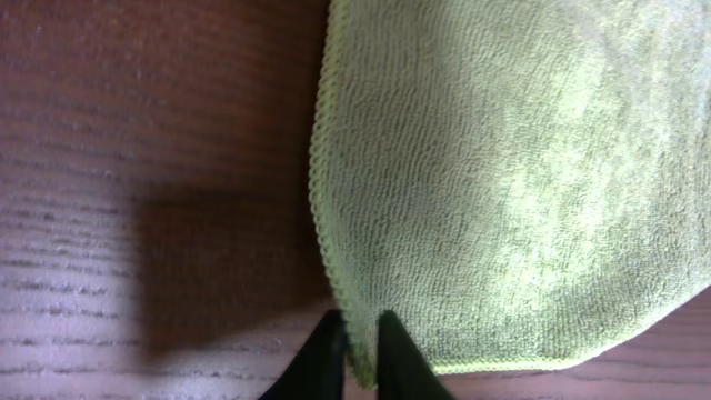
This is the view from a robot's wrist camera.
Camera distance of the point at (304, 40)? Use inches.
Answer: 3.8 inches or so.
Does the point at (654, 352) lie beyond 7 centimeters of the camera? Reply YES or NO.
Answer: YES
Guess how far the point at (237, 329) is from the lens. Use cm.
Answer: Approximately 9.9 centimeters.
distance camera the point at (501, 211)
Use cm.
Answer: About 12.3 centimeters.
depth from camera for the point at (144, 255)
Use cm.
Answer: Maybe 8.8 centimeters.
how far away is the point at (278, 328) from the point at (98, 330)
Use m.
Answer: Around 0.044 meters.
